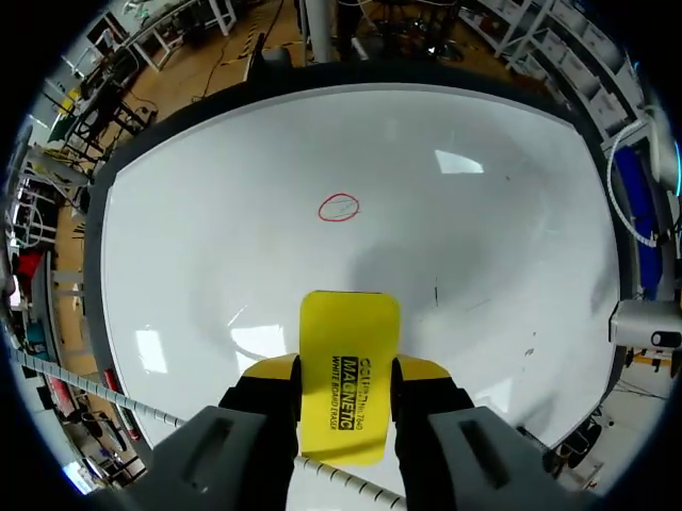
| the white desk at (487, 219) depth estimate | 18.4 cm |
